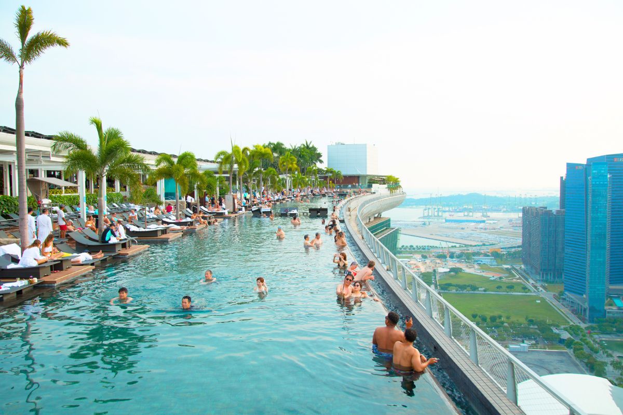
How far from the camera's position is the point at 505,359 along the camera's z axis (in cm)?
458

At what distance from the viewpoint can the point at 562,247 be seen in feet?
94.1

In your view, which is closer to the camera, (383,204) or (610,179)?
(610,179)

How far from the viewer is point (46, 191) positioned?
2811 cm

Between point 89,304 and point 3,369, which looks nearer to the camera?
point 3,369

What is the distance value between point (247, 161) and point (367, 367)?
37.5 m

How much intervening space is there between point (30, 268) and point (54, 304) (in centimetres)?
189

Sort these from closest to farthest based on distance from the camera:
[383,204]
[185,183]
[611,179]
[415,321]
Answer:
[415,321]
[611,179]
[185,183]
[383,204]

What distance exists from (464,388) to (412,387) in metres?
0.71

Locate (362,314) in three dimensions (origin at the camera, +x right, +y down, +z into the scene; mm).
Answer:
(1033, 2156, 9039)

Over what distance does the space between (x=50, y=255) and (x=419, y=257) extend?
175ft

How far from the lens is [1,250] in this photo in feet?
39.6

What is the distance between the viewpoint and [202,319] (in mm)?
8820

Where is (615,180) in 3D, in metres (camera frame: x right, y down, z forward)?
(15.69, -1.40, 23.05)

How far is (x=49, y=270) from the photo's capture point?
38.6 ft

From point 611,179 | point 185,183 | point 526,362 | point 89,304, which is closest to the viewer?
point 89,304

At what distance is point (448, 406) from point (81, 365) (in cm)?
512

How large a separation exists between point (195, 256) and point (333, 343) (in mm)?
9872

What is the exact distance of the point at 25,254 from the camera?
36.4 ft

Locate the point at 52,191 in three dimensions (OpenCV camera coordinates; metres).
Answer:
(-17.52, -1.07, 30.23)

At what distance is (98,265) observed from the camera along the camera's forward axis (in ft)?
47.1

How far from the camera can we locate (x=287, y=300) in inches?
401

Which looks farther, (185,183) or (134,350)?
(185,183)
